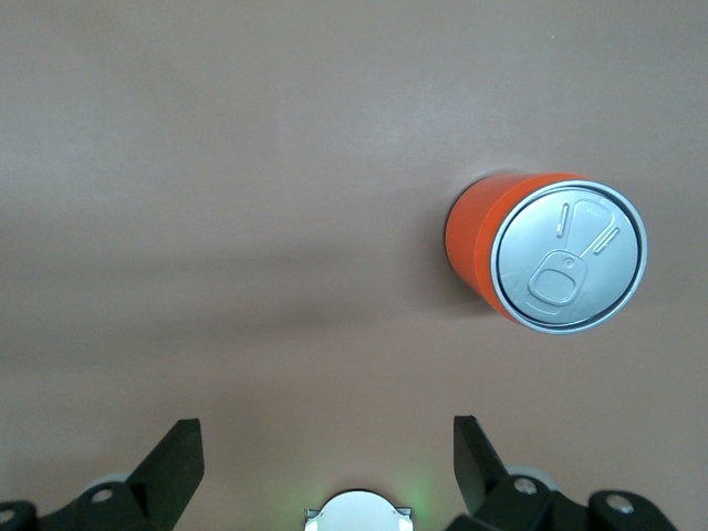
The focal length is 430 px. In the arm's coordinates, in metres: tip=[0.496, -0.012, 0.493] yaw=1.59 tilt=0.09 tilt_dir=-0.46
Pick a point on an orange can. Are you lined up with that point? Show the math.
Orange can: pixel (548, 252)
Going straight down, the gripper lands at: (359, 243)
Gap right in the picture ≈ 0.204 m
Gap up in the picture ≈ 0.015 m (measured in the arm's xy plane; from this camera angle, the point appears below the landing spot)
Picture right, in the arm's axes = (cos(yaw), sin(yaw)) = (cos(1.59), sin(1.59)) = (-0.019, 1.000)
Picture up, in the arm's axes = (-sin(yaw), cos(yaw)) = (-1.000, -0.019)
Move = gap right · picture right + gap up · picture up = 0.204 · (-0.019, 1.000) + 0.015 · (-1.000, -0.019) = (-0.019, 0.204) m
Goal = tip + move = (0.496, -0.012) + (-0.019, 0.204) = (0.477, 0.192) m
Length of the move = √((-0.019)² + 0.204²) = 0.205 m
Lined up (within 0.02 m)? 0.205 ≥ 0.02, so no
